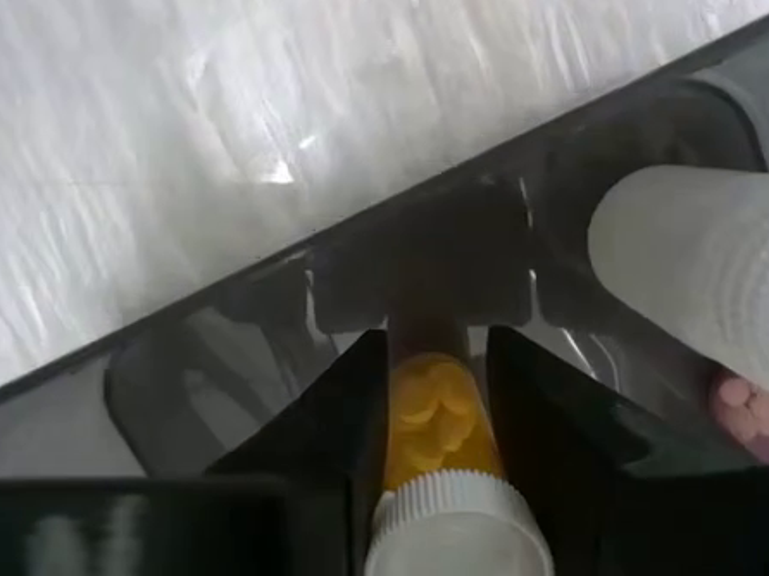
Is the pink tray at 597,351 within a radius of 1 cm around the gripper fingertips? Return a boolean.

No pink tray visible

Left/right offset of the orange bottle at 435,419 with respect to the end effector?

Left 0.4 cm

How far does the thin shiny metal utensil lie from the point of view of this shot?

Can't see any thin shiny metal utensil

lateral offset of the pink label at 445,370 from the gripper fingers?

Not in the image

